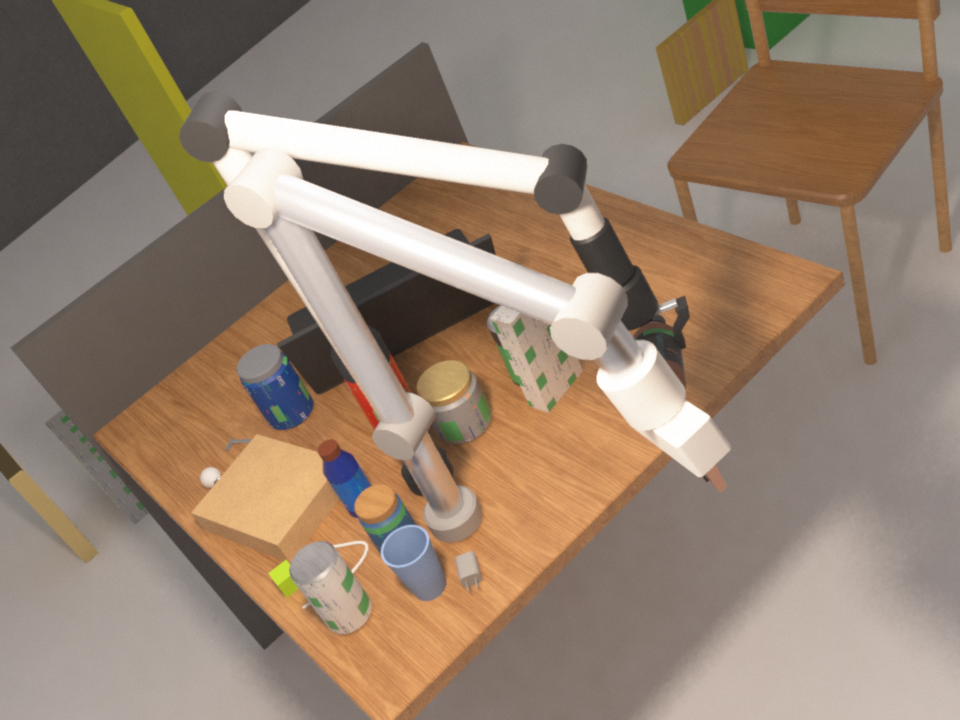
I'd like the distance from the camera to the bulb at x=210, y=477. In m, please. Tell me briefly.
The camera is 1.76 metres from the bulb at x=210, y=477.
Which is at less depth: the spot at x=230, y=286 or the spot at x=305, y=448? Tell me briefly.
Should be the spot at x=305, y=448.
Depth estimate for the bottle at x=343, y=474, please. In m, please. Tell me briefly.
It's about 1.57 metres away.
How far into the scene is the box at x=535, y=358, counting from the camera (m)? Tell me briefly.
I'd estimate 1.60 metres.
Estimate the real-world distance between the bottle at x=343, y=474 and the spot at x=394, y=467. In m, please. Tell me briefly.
0.13 metres or so.
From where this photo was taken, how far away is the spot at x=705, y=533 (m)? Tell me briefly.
2.26 metres.
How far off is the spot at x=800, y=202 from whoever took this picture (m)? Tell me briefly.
I'd say 2.89 metres.
